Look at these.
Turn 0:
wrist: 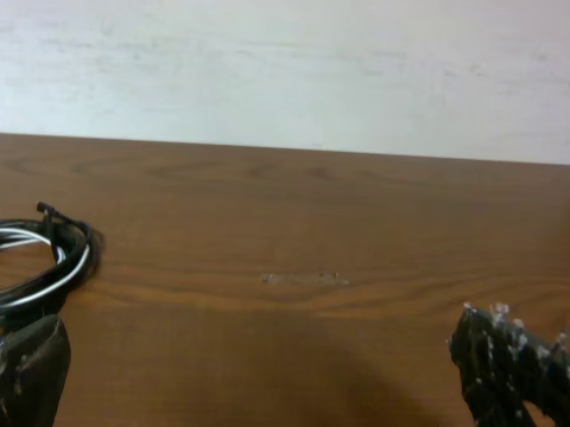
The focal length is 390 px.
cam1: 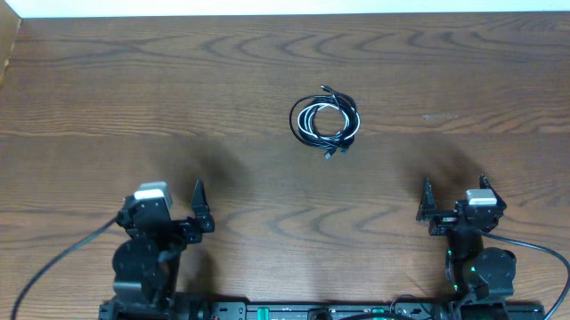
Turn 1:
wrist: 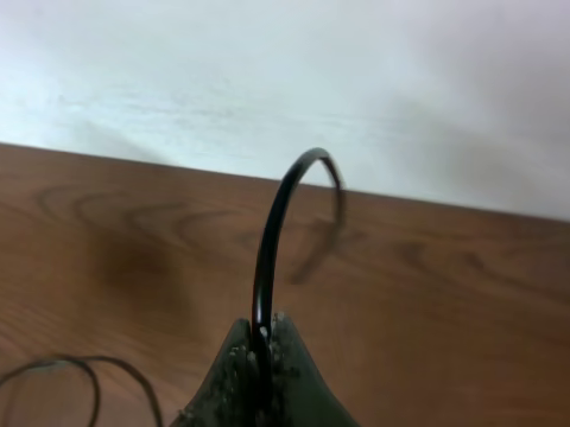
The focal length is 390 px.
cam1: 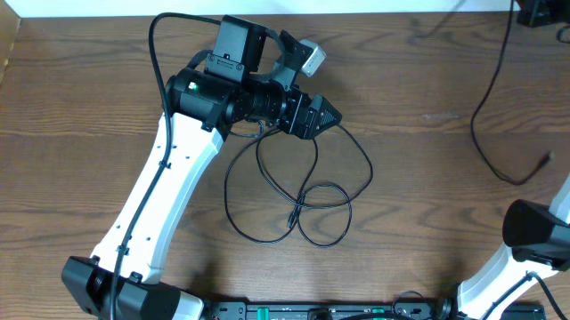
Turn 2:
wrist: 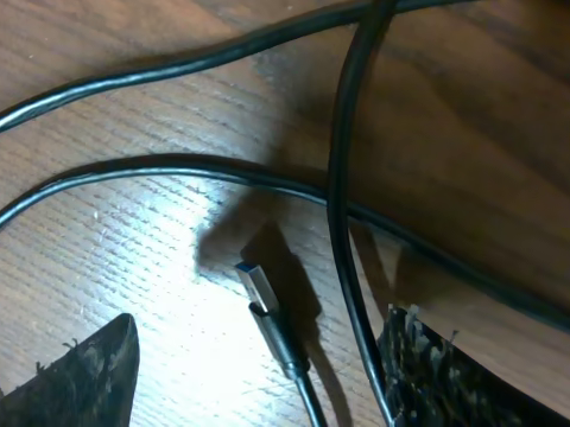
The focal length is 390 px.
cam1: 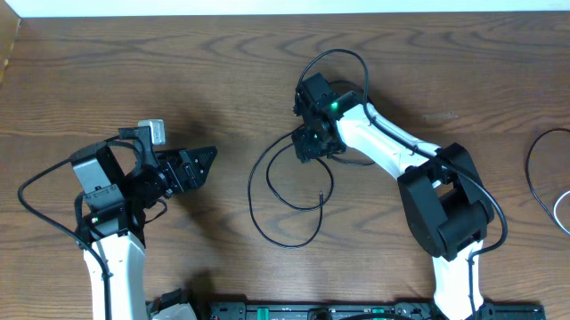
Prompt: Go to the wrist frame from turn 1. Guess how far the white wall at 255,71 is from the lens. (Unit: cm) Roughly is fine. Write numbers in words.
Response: Forty-one centimetres.

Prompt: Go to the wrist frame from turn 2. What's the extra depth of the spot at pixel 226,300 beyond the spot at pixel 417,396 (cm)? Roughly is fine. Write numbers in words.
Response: Three centimetres.

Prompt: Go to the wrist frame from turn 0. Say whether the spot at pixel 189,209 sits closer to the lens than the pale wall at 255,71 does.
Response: Yes.

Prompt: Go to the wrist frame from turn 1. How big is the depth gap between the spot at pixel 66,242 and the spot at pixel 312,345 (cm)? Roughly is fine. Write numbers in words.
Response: Twelve centimetres.

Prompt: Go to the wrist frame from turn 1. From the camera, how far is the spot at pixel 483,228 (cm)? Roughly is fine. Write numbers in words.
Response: Fifty-two centimetres.

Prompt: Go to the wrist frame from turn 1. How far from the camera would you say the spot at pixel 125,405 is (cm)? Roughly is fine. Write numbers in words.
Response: Forty-seven centimetres.

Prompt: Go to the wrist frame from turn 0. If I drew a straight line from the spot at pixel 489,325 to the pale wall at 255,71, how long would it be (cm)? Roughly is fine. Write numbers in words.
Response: Fifty-three centimetres.

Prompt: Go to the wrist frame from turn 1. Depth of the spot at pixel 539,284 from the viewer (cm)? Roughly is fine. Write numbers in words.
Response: Forty-eight centimetres.

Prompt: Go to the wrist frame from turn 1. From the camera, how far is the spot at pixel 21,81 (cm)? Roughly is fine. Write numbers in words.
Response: Fifty-four centimetres.

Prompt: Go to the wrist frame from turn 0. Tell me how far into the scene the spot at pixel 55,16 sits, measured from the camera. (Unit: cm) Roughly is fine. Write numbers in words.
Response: Fifty centimetres.

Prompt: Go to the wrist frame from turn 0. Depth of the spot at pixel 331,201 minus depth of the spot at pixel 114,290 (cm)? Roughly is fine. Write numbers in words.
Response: Seventeen centimetres.

